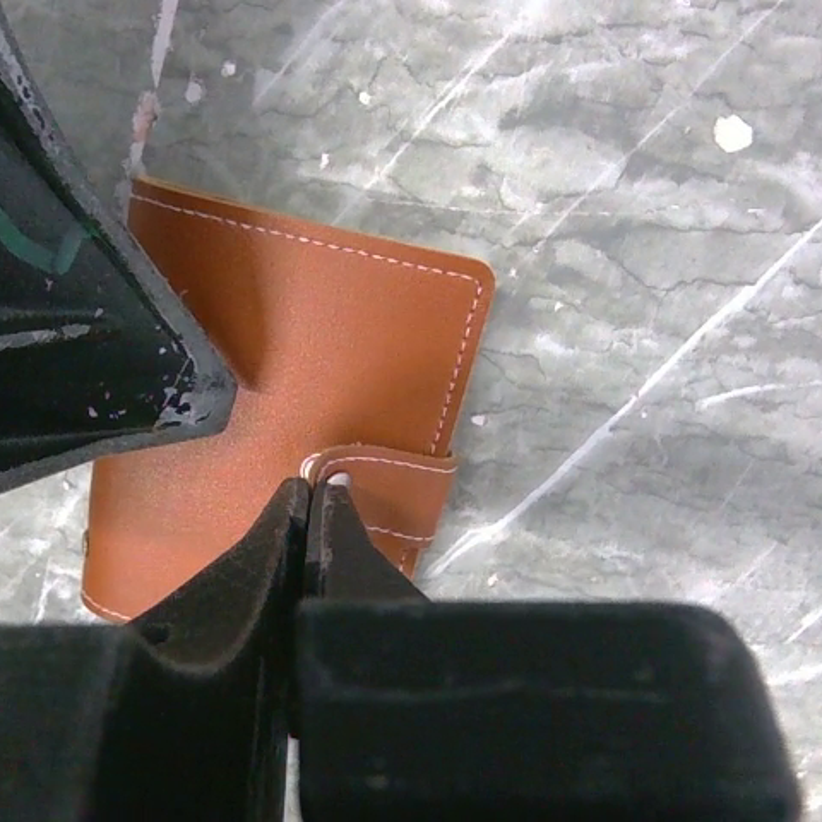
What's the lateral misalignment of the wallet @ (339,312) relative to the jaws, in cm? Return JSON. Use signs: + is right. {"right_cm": 0.4}
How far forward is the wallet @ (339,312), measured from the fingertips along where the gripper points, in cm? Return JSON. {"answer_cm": 3.1}
